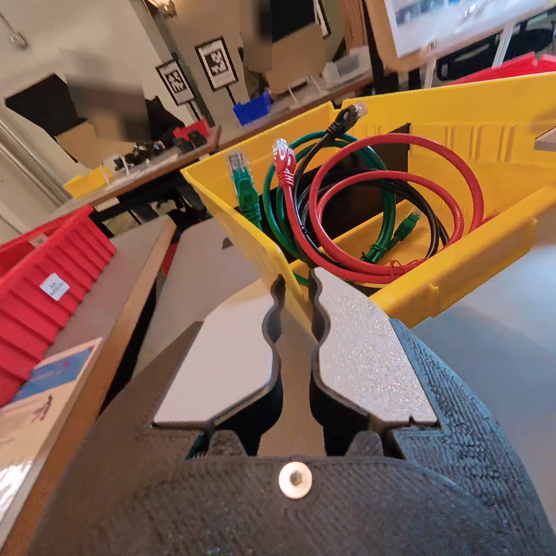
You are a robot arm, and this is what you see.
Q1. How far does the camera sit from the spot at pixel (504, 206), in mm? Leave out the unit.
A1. 208

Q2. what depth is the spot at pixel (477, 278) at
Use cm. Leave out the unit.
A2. 15.0

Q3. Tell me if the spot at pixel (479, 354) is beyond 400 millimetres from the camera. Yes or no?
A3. No

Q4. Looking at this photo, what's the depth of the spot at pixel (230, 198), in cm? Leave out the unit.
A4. 34.0

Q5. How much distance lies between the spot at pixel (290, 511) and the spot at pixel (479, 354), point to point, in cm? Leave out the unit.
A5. 25.0

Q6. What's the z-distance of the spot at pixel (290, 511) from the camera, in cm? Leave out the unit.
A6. 4.4

